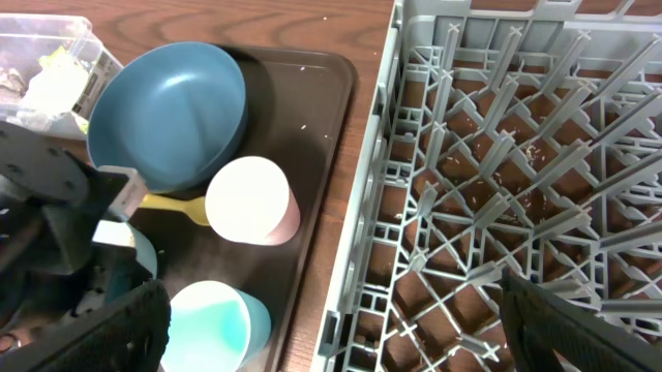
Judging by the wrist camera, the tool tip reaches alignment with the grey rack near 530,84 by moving up.
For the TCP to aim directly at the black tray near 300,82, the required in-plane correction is 3.8 cm to the left and 1.2 cm up.
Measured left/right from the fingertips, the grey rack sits 21.6 cm to the right.
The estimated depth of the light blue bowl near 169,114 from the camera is 44.3 cm.
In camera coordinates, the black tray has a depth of 42.8 cm.
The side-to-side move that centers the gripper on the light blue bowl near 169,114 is 21.3 cm to the left.
